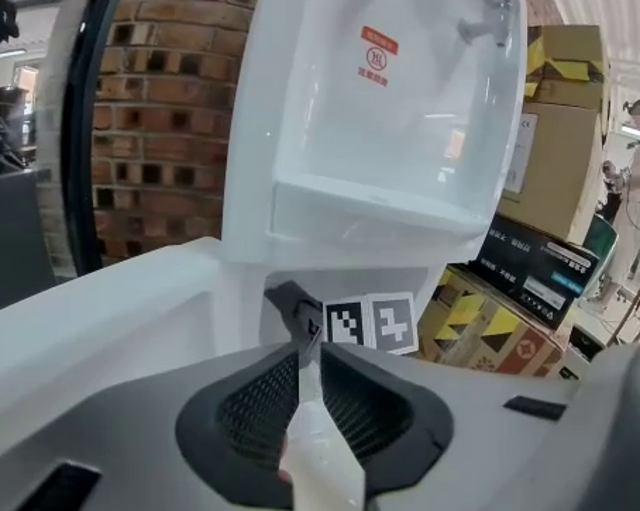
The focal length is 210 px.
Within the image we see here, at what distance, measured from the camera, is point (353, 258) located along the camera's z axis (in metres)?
0.150

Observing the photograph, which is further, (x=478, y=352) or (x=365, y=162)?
(x=478, y=352)

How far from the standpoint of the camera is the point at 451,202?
0.210 m

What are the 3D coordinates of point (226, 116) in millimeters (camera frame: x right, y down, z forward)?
(-191, -280, 353)

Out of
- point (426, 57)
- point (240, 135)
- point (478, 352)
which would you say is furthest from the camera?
point (478, 352)

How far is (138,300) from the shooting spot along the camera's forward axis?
0.083m

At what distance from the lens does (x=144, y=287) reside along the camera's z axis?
8.9cm

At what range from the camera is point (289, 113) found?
10.1cm

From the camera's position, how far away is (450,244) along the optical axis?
0.648ft

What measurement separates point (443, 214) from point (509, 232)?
1.201 ft

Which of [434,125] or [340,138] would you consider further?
[434,125]

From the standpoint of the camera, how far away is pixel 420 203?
15.0 cm

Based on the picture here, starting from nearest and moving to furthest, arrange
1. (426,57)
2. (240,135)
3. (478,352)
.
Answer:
1. (240,135)
2. (426,57)
3. (478,352)

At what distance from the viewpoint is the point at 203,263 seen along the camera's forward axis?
12.0 centimetres

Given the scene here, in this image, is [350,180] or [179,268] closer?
[179,268]

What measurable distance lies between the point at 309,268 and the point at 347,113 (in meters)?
0.113

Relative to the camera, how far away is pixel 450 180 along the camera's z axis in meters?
0.197

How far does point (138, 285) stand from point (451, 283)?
512 mm

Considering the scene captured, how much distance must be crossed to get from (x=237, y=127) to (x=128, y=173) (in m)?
0.442

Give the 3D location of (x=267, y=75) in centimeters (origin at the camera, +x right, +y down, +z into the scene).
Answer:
(-2.6, -8.9, 8.2)

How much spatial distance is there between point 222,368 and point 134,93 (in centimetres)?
51.3

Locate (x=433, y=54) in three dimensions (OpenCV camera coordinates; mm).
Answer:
(103, -174, 126)

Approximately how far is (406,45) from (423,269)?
0.250m
